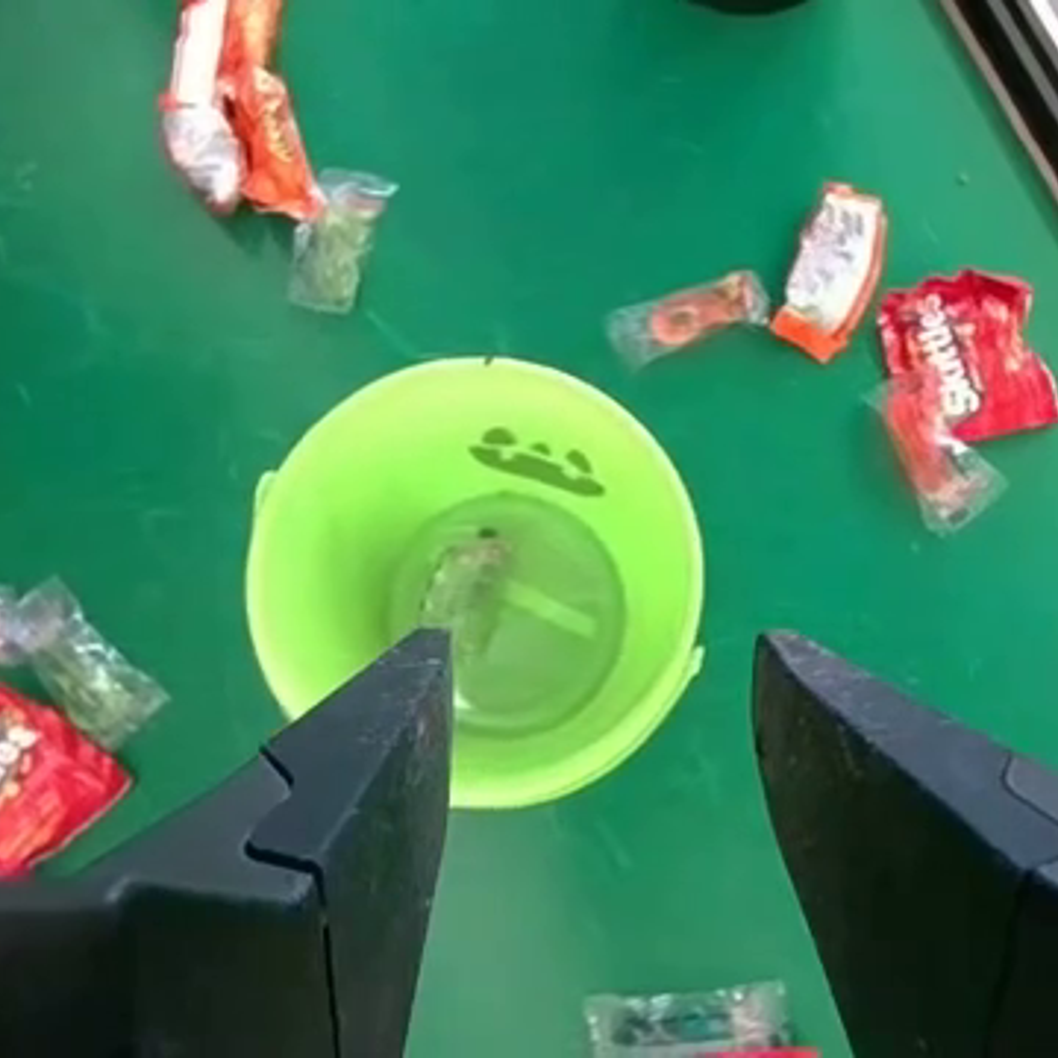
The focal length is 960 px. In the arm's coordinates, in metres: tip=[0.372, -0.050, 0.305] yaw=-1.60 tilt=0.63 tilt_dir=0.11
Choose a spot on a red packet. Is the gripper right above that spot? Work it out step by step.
Red packet: at (956, 318)
Where the gripper would land: (632, 747)
Offset right in the picture ≈ 0.148 m
Offset up in the picture ≈ 0.191 m
Picture right, in the arm's axes = (cos(yaw), sin(yaw)) = (cos(-1.60), sin(-1.60)) = (-0.029, -1.000)
Picture up, in the arm's axes = (-sin(yaw), cos(yaw)) = (1.000, -0.029)
Move = offset right × picture right + offset up × picture up = 0.148 × (-0.029, -1.000) + 0.191 × (1.000, -0.029) = (0.187, -0.154) m
Target = tip + move = (0.372, -0.050) + (0.187, -0.154) = (0.559, -0.204) m
Length of the move = √(0.187² + (-0.154)²) = 0.242 m
Lined up (within 0.02 m)? 0.242 ≥ 0.02, so no
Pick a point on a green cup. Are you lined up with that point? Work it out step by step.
Green cup: at (471, 439)
Where the gripper would land: (632, 747)
Offset right in the picture ≈ -0.059 m
Offset up in the picture ≈ 0.118 m
Picture right, in the arm's axes = (cos(yaw), sin(yaw)) = (cos(-1.60), sin(-1.60)) = (-0.029, -1.000)
Picture up, in the arm's axes = (-sin(yaw), cos(yaw)) = (1.000, -0.029)
Move = offset right × picture right + offset up × picture up = -0.059 × (-0.029, -1.000) + 0.118 × (1.000, -0.029) = (0.120, 0.056) m
Target = tip + move = (0.372, -0.050) + (0.120, 0.056) = (0.492, 0.006) m
Length of the move = √(0.120² + 0.056²) = 0.132 m
Lined up (within 0.02 m)? 0.132 ≥ 0.02, so no
